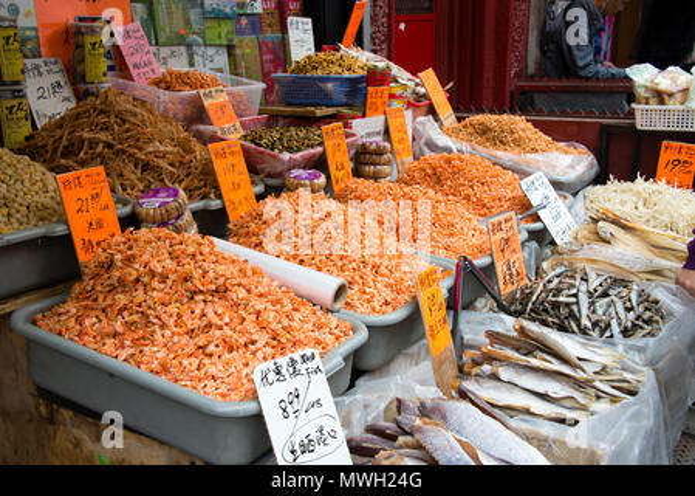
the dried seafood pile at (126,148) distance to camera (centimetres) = 202
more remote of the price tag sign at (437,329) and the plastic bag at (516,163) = plastic bag
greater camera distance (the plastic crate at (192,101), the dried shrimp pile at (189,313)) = plastic crate
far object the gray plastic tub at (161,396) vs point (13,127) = point (13,127)
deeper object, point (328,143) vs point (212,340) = point (328,143)
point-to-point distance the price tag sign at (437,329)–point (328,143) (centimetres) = 81
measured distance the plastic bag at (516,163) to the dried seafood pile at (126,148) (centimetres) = 127
